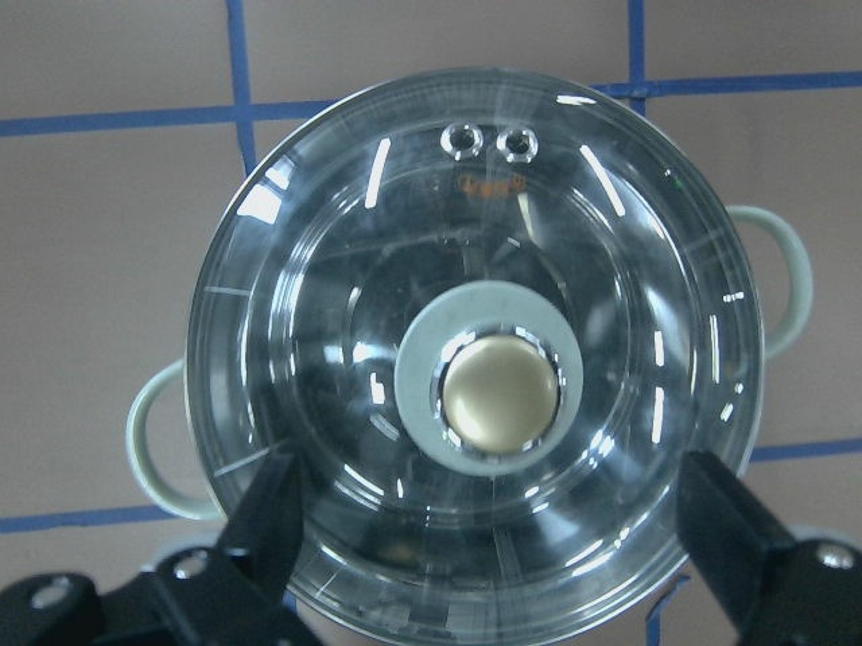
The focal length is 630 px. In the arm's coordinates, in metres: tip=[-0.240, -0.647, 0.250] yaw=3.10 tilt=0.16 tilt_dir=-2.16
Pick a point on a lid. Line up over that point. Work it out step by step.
Lid: at (474, 292)
Spot straight below the gripper: (469, 432)
Gap right in the image ≈ 0.004 m
Gap up in the image ≈ 0.044 m
Image right, in the arm's axes = (cos(yaw), sin(yaw)) = (cos(3.10), sin(3.10)) = (-0.999, 0.042)
Image up, in the arm's axes = (-sin(yaw), cos(yaw)) = (-0.042, -0.999)
Move = gap right × image right + gap up × image up = 0.004 × (-0.999, 0.042) + 0.044 × (-0.042, -0.999) = (-0.006, -0.044) m
Target = tip + move = (-0.240, -0.647) + (-0.006, -0.044) = (-0.246, -0.691) m
Length of the move = √((-0.006)² + (-0.044)²) = 0.044 m
Already lined up (within 0.02 m)? 0.044 ≥ 0.02, so no
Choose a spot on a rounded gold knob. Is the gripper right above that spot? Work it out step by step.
Rounded gold knob: at (501, 389)
Spot straight below the gripper: (469, 432)
Gap right in the image ≈ 0.010 m
Gap up in the image ≈ 0.013 m
Image right, in the arm's axes = (cos(yaw), sin(yaw)) = (cos(3.10), sin(3.10)) = (-0.999, 0.042)
Image up, in the arm's axes = (-sin(yaw), cos(yaw)) = (-0.042, -0.999)
Move = gap right × image right + gap up × image up = 0.010 × (-0.999, 0.042) + 0.013 × (-0.042, -0.999) = (-0.011, -0.013) m
Target = tip + move = (-0.240, -0.647) + (-0.011, -0.013) = (-0.251, -0.660) m
Length of the move = √((-0.011)² + (-0.013)²) = 0.017 m
Lined up (within 0.02 m)? 0.017 < 0.02, so yes
